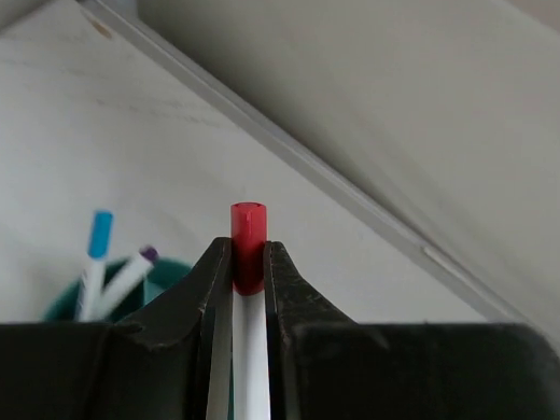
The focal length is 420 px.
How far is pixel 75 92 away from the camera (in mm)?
424

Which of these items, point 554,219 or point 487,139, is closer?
point 487,139

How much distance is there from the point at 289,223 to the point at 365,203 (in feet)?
0.396

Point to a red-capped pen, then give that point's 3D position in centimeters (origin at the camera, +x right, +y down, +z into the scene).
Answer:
[250, 227], at (-1.0, 0.6, 13.9)

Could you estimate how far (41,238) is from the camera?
1.188 feet

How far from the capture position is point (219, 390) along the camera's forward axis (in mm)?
94

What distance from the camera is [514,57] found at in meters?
0.316

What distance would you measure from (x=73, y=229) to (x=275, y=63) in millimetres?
283

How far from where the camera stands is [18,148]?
38.1 cm

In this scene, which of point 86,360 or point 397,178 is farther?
point 397,178

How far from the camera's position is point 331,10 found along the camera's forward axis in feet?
1.269

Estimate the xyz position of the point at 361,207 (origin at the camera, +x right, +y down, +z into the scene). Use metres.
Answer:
(0.100, -0.003, 0.525)

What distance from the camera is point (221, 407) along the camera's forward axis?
0.098 meters

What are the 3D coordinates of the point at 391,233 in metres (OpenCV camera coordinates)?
(0.138, 0.029, 0.528)

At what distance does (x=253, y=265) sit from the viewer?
13.9 cm

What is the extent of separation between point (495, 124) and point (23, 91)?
44.3 cm

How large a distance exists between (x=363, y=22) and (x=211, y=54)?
242 mm
